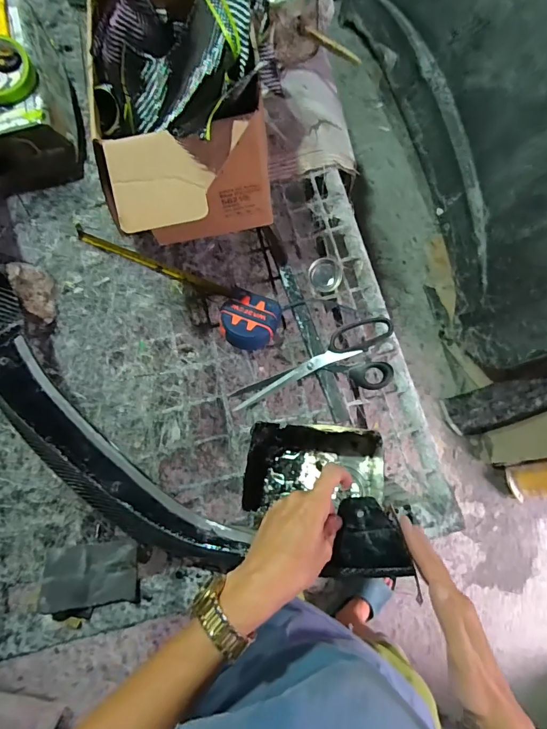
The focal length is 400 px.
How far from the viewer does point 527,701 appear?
3.930 feet

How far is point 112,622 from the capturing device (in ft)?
1.59

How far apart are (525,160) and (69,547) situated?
4.396ft

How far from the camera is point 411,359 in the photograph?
4.654 feet

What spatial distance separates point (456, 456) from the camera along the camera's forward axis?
134.5 centimetres

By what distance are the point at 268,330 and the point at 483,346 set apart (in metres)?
0.98

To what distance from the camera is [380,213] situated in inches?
59.66

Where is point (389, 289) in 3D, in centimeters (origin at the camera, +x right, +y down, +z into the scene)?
(43.2, -27.8, 148.5)

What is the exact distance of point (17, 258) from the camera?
0.63 metres

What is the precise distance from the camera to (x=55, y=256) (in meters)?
0.65

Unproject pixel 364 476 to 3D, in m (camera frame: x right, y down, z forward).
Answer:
(0.118, 0.144, 0.517)

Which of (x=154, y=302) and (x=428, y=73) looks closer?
(x=154, y=302)

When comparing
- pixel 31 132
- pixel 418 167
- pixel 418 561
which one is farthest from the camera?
pixel 418 167

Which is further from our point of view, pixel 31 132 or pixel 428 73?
pixel 428 73

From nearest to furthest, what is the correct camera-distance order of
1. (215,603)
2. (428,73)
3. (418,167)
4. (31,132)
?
(215,603) < (31,132) < (428,73) < (418,167)

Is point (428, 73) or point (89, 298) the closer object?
point (89, 298)

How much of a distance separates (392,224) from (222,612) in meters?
1.48

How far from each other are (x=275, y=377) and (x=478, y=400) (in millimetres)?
962

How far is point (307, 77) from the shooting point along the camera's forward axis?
0.71m

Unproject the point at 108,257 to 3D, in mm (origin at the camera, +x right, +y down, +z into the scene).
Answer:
(-261, -170, 632)

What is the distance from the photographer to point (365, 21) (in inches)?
59.91

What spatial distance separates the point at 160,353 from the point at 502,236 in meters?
1.05

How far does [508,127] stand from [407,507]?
3.846 feet
